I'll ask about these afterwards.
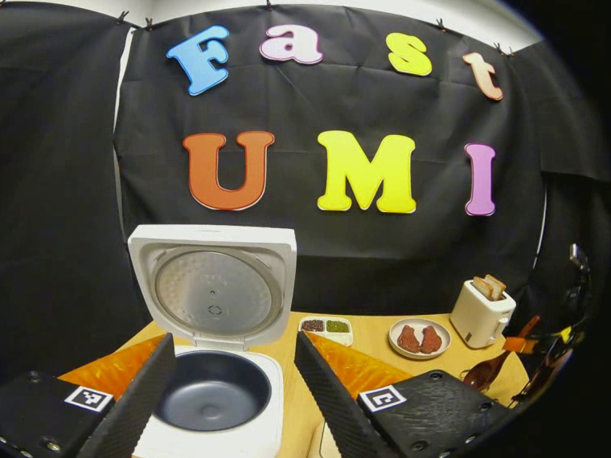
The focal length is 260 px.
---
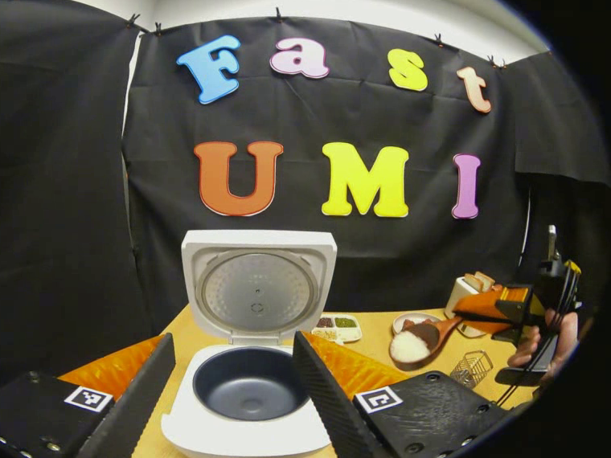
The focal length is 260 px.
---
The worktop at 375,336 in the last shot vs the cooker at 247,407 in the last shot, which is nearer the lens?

cooker

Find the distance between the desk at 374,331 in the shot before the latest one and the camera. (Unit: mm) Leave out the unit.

642

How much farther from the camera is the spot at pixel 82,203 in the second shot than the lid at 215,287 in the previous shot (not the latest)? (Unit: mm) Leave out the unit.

241

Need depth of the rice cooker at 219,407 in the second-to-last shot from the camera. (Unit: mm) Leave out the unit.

303

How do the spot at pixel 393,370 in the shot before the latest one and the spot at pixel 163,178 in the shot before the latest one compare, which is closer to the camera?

spot at pixel 393,370 in the shot before the latest one

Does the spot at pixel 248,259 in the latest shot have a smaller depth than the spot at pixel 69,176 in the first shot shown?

yes

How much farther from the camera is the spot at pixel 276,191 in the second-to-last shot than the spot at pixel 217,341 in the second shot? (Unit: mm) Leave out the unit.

217

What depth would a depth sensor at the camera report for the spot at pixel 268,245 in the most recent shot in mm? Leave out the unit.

337

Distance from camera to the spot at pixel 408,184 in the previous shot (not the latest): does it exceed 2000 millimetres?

no

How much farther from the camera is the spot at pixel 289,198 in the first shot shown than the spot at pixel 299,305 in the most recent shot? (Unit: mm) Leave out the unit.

402

